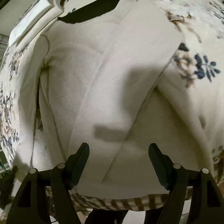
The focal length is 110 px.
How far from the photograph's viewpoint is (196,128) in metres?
0.12

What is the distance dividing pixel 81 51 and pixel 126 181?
0.797ft

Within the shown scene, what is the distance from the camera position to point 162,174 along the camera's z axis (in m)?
0.07

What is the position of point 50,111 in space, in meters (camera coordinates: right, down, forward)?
(-0.119, -0.002, 0.182)

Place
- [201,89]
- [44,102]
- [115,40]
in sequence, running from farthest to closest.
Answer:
1. [44,102]
2. [115,40]
3. [201,89]

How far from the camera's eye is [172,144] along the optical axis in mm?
135

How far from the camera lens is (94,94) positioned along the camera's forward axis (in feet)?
0.51

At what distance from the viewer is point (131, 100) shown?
0.15 m

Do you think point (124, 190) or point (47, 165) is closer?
point (124, 190)

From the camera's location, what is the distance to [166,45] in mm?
119

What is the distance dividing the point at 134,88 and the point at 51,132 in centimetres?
17.0

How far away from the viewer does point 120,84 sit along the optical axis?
147 millimetres

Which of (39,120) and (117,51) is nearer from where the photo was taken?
(117,51)

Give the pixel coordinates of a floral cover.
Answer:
[205,68]

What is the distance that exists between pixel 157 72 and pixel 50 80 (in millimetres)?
193

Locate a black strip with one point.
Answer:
(88,13)

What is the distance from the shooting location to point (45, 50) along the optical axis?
19.7 cm

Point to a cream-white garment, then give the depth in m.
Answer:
(112,72), 0.148 m

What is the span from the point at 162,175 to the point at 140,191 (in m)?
0.12

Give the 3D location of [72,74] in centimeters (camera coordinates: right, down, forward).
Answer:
(-7.0, -6.6, 16.7)
